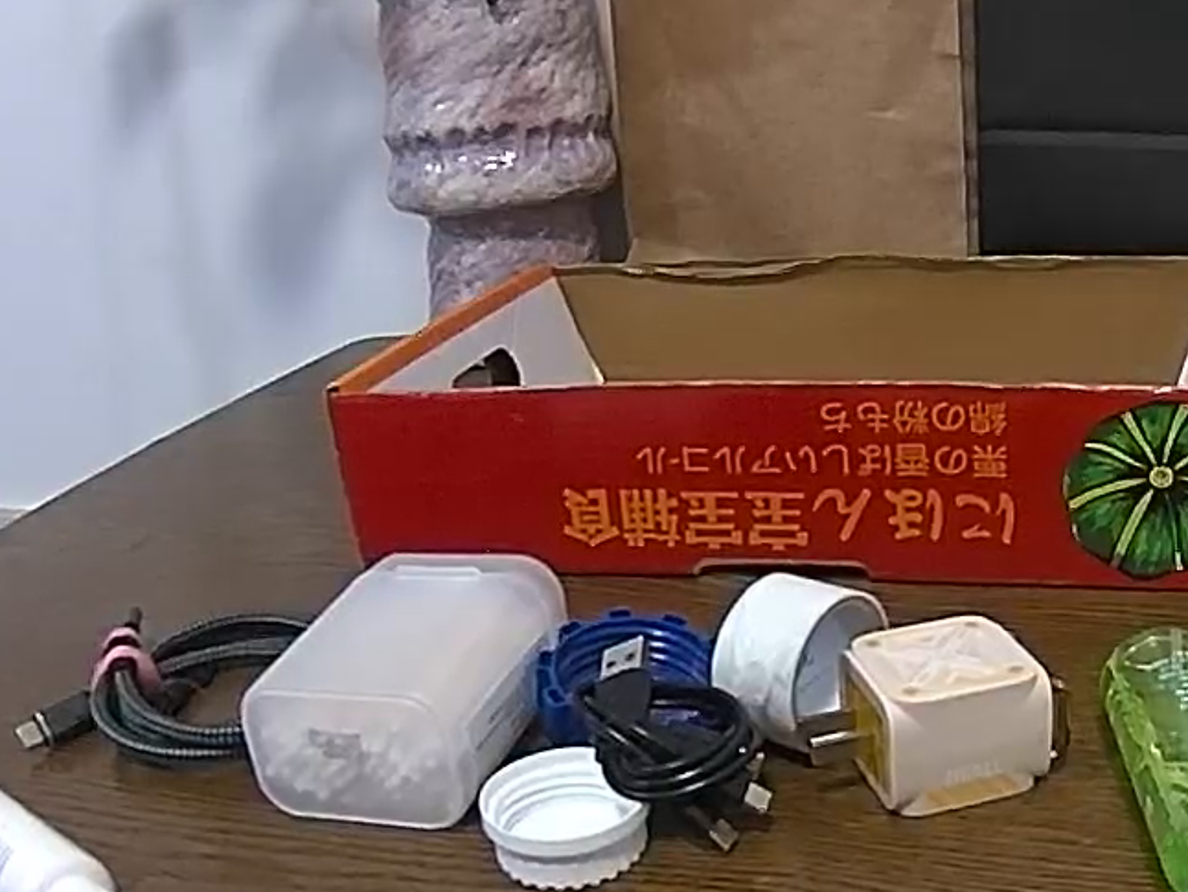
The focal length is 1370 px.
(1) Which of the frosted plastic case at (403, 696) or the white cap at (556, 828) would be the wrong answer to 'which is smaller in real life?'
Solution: the frosted plastic case
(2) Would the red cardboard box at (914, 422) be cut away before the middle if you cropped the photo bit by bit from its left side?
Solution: no
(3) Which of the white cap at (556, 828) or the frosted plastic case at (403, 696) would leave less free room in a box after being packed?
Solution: the frosted plastic case
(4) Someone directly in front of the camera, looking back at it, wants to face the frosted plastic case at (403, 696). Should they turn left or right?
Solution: right
